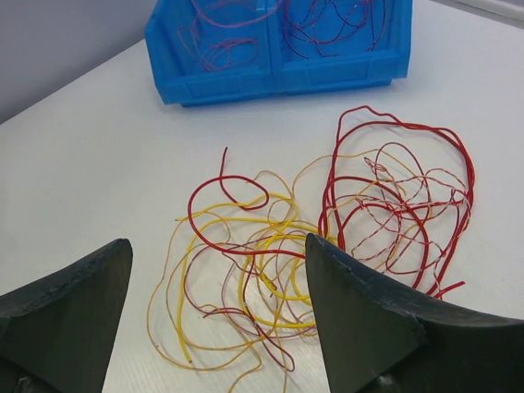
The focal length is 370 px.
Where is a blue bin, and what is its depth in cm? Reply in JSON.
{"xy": [248, 35], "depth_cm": 57.8}
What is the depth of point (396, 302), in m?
0.079
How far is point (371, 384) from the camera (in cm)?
8.0
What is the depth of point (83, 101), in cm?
59.1
